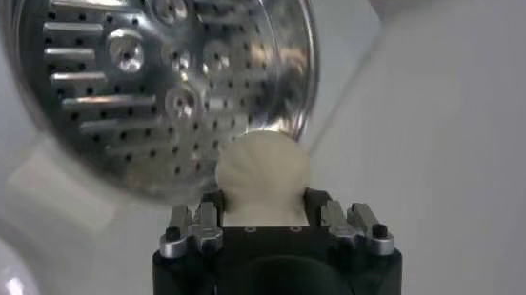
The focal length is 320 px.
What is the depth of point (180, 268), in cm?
13.9
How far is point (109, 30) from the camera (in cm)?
30.9
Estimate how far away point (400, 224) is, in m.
0.433
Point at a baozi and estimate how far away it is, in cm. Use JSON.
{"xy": [261, 173], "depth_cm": 22.6}
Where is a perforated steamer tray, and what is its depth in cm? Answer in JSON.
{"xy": [149, 59], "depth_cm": 33.2}
